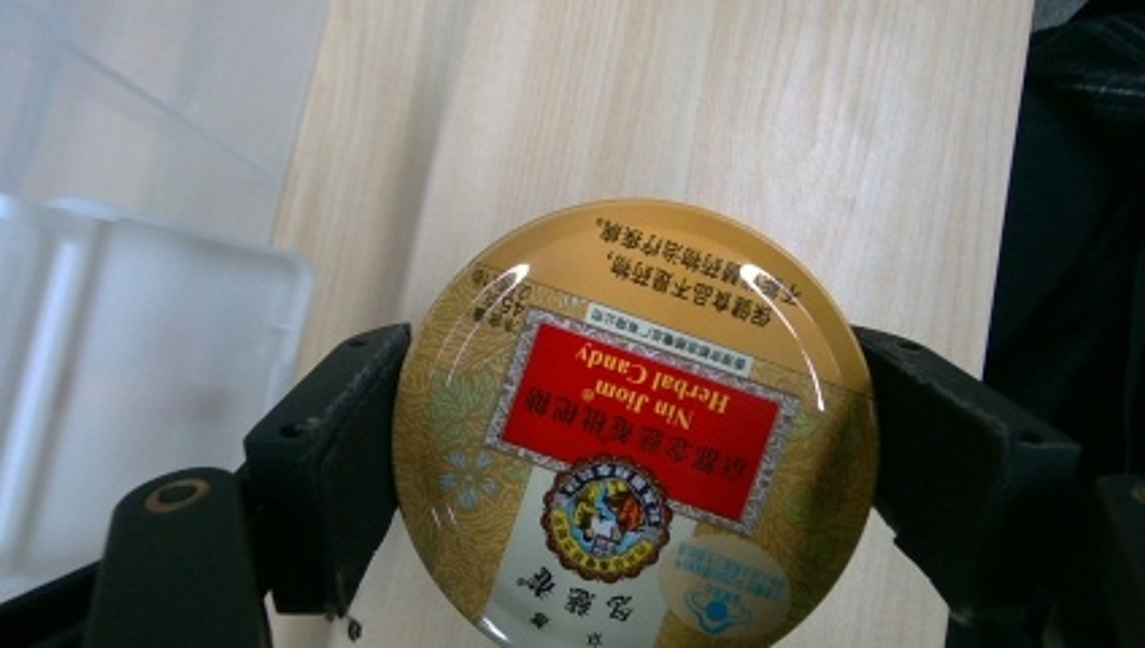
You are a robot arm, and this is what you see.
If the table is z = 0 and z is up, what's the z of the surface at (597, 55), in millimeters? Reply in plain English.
Measured up from the table, the surface at (597, 55) is at 0 millimetres.
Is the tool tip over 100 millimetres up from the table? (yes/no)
no
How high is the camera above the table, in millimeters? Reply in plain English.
The camera is 188 millimetres above the table.
